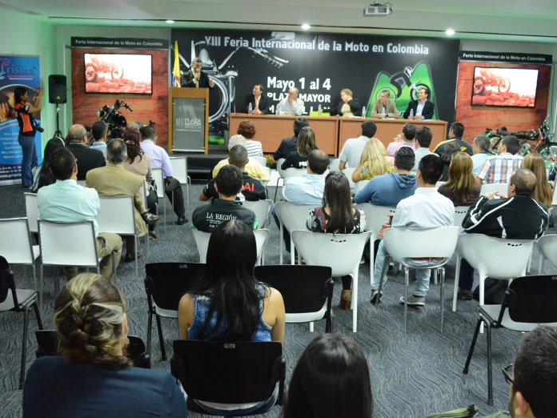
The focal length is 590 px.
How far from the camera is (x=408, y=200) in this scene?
4.34 metres

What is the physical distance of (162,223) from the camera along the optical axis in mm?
7341

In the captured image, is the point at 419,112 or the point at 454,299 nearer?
the point at 454,299

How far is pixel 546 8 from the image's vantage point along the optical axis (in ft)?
34.1

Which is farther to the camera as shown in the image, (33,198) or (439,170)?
(33,198)

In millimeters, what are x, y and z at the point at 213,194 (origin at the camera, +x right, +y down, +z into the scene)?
(-548, -124, 4934)

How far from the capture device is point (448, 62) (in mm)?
13012

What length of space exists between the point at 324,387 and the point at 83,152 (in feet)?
17.4

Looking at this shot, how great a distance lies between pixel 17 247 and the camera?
4.08 metres

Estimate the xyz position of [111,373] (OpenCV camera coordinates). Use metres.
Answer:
(-0.50, 0.50, 1.77)

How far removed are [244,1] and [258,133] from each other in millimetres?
2523

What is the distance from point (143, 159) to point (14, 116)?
4.85 meters

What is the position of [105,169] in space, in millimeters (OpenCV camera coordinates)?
(-1587, -363, 5389)

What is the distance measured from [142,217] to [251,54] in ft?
26.2

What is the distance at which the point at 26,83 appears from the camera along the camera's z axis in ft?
33.5

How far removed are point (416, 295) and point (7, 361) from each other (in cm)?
302

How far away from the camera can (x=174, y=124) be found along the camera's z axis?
1077 centimetres

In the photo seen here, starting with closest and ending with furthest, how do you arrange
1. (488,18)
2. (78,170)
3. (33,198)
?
(33,198) → (78,170) → (488,18)

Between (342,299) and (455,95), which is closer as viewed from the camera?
(342,299)

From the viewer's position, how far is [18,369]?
11.9 ft

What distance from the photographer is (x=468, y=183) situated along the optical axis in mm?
5110

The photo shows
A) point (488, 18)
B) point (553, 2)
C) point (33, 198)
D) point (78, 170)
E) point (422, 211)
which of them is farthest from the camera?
point (488, 18)

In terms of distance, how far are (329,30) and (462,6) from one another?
2.97 metres
